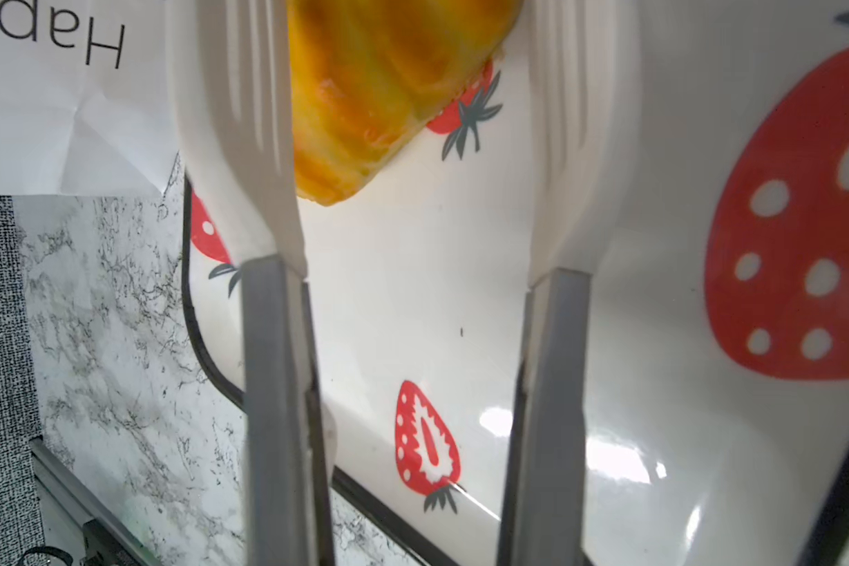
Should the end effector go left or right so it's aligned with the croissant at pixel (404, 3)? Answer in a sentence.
Relative to the end effector, the croissant at pixel (404, 3) falls on the left.
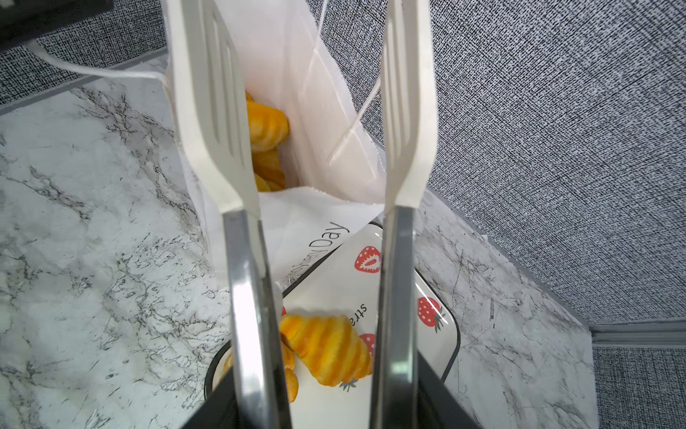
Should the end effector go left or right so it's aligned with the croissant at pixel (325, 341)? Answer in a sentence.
Relative to the end effector, the croissant at pixel (325, 341) falls on the left.
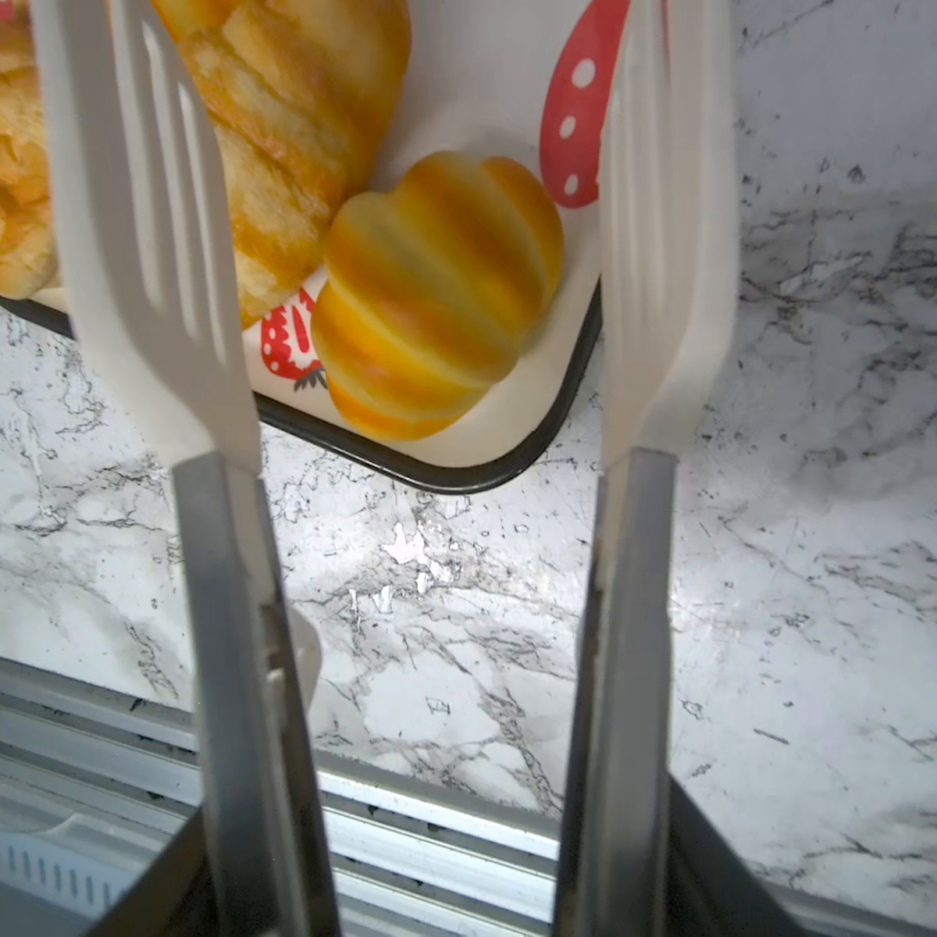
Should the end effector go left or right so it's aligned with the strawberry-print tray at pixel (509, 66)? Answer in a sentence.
Relative to the end effector, the strawberry-print tray at pixel (509, 66) falls on the right.
